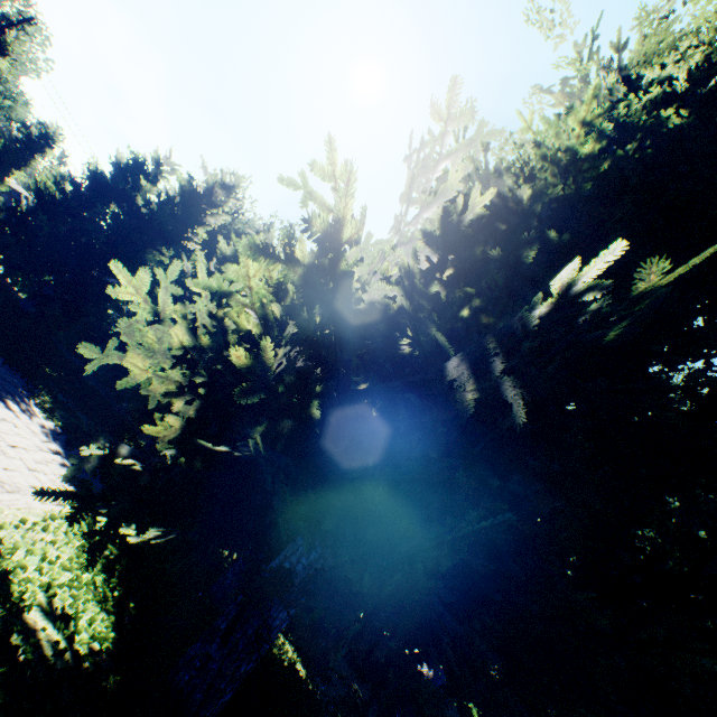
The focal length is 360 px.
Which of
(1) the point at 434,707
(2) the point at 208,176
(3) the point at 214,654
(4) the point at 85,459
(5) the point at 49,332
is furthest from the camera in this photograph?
(2) the point at 208,176

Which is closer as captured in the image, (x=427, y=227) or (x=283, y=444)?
(x=283, y=444)

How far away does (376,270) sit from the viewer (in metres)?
6.46

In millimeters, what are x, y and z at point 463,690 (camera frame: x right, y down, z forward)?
(879, 2787, 3008)

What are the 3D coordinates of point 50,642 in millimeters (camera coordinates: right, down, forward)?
(-3736, 3450, 4355)

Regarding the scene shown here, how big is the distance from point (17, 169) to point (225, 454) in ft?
255

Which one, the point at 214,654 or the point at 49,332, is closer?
the point at 214,654

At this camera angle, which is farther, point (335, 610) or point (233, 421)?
point (233, 421)

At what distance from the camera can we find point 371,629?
4691 millimetres

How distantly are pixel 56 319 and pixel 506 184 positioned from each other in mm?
23752

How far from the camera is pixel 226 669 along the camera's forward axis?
5473mm

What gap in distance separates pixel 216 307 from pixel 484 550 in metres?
5.69

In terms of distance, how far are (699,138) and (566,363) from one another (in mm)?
5265

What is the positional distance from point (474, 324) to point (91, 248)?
68.9 feet

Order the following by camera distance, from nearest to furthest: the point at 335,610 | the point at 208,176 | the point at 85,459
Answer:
the point at 335,610
the point at 85,459
the point at 208,176

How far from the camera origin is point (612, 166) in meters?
7.09

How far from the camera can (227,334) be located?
5945mm

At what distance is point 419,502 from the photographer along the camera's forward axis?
3250 millimetres

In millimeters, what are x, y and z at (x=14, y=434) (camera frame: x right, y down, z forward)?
(-7297, 1602, 7594)

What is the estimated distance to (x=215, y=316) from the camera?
5.76m

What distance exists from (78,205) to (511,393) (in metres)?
26.9

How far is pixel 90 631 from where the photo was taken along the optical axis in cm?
495

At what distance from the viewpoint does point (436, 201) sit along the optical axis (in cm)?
571
